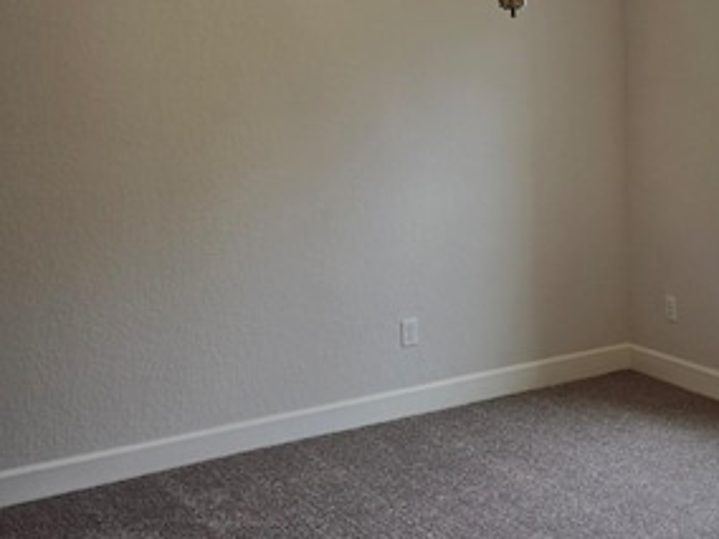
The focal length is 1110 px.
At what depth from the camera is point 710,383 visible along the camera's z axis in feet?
16.0

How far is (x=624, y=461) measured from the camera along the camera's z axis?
165 inches

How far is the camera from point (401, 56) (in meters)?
4.71

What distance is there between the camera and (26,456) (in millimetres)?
4296

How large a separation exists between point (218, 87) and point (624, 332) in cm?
234

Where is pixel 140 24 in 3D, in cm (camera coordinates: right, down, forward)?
(-81, -93, 426)

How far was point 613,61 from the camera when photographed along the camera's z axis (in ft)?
17.0

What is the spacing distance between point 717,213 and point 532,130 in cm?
93

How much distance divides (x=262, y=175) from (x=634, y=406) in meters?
1.90

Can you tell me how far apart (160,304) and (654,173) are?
2.32 metres

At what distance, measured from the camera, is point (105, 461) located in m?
4.41

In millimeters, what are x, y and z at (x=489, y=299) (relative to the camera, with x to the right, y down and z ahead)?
(599, 138, 5057)

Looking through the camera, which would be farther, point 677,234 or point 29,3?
point 677,234

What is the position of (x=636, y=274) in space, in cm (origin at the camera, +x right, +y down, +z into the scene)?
(136, 3, 532)

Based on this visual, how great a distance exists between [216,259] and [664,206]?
2072 millimetres

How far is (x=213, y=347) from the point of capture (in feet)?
14.9

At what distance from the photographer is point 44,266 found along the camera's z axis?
4237mm

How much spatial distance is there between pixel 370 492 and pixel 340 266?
104cm

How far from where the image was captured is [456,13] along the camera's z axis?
4800 millimetres

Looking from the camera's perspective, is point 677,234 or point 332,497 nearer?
point 332,497
